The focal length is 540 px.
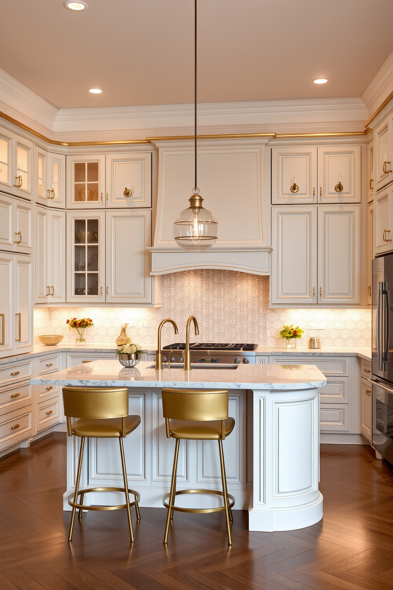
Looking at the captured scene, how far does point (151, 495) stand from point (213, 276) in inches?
115

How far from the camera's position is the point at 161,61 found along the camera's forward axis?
4.71 m

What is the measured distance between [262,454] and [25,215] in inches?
135

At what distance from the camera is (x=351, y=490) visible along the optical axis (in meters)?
4.09

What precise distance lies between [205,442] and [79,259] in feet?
10.1

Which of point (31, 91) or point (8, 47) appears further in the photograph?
point (31, 91)

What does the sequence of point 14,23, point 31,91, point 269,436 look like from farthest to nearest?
point 31,91, point 14,23, point 269,436

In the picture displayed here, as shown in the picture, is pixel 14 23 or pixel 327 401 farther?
pixel 327 401

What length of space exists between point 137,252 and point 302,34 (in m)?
2.78

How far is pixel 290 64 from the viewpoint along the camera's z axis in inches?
188

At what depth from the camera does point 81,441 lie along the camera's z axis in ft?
12.0

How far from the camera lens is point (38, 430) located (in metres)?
5.45

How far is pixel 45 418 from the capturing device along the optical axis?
5617mm

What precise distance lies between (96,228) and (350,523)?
13.2 ft

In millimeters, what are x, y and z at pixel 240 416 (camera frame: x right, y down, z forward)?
(304, 844, 3740)

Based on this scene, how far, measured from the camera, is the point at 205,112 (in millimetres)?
5848

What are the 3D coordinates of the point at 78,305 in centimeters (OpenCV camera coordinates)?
(-134, 12, 609)

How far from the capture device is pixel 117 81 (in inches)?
203

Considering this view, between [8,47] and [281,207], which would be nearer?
[8,47]

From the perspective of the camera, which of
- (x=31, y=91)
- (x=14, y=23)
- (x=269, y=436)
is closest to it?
(x=269, y=436)

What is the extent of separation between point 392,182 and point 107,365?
2818 mm

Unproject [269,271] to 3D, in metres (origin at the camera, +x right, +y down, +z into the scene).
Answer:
(0.77, -0.24, 5.67)

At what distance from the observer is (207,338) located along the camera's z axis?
20.2 feet
